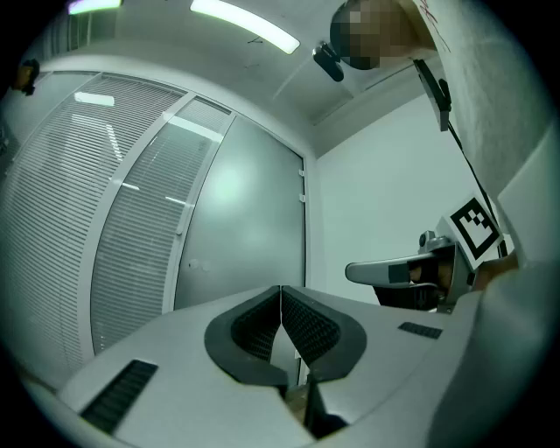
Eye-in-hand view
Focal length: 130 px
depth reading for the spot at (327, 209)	51.0 inches
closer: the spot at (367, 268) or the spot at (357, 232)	the spot at (367, 268)
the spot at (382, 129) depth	36.7 inches
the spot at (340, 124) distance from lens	65.4 inches
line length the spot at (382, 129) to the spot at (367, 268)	61.4 inches
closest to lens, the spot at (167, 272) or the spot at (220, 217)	the spot at (167, 272)
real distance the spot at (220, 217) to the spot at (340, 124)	85.9 inches
